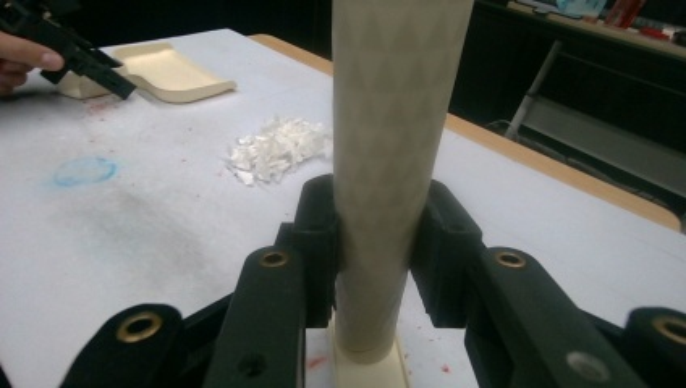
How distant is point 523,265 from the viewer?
0.225 feet

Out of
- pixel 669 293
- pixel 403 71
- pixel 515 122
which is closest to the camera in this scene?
pixel 403 71

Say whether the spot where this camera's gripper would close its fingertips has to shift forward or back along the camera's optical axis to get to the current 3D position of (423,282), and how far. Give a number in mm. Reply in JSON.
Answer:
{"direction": "back", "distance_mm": 25}

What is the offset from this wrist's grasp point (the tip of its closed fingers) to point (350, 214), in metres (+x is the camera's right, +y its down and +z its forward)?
(-0.007, -0.002, -0.029)

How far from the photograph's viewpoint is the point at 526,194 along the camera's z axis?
1.329 ft

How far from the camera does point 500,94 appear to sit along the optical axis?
171.0cm

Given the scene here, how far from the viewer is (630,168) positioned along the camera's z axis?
141.6 cm

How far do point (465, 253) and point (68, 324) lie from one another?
25.3 centimetres

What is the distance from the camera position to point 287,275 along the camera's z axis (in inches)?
2.61

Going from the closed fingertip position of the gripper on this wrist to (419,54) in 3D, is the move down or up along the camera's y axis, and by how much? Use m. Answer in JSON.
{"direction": "up", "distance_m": 0.030}

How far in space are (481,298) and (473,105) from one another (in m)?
1.993

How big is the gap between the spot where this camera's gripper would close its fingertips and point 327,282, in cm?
3.8

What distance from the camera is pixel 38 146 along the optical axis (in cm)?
34.1

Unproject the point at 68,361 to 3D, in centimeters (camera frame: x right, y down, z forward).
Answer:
(-15.8, 9.7, 20.2)

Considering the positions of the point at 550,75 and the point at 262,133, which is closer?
the point at 262,133

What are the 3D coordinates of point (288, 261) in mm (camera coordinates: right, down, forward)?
(-11, 14, 71)

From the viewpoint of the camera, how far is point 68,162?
331 mm

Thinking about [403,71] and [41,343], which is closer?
[403,71]

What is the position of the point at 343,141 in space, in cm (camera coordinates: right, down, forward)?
(0.0, -1.1, 7.3)

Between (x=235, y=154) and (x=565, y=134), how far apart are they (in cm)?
160.1

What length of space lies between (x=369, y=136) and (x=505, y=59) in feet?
6.061

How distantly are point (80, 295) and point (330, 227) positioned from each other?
24.0 centimetres

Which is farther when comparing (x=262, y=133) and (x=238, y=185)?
(x=262, y=133)

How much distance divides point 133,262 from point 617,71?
166.2 centimetres

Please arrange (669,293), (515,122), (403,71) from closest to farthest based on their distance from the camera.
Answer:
(403,71) < (669,293) < (515,122)

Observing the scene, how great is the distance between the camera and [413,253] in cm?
9.6

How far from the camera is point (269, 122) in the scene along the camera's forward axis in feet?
1.458
